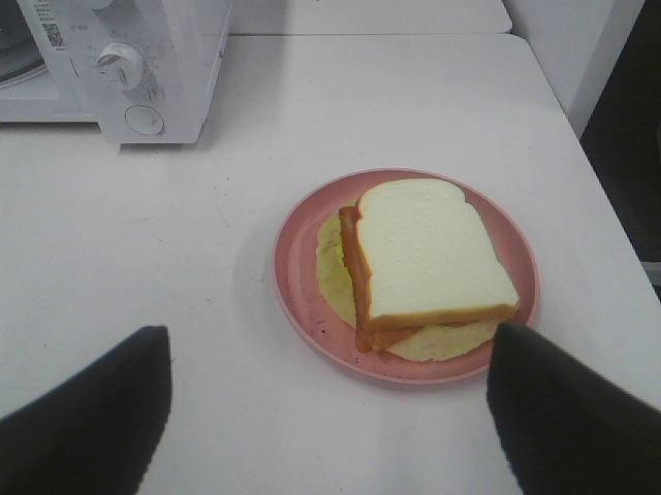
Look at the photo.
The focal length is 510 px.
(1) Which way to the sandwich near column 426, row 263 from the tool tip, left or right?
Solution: right
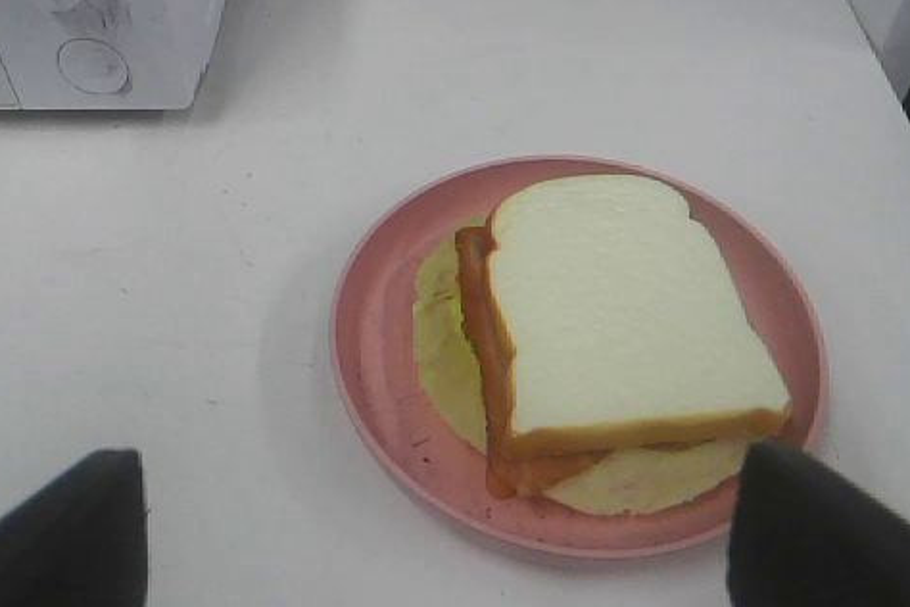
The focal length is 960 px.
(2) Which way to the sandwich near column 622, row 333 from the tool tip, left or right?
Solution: right
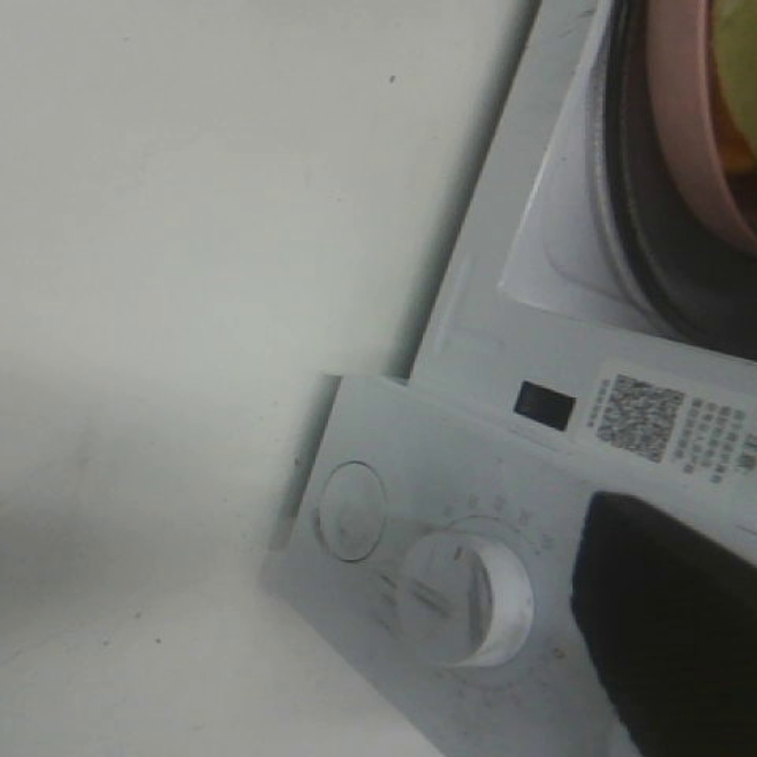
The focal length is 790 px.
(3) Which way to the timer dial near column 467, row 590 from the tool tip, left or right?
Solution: right
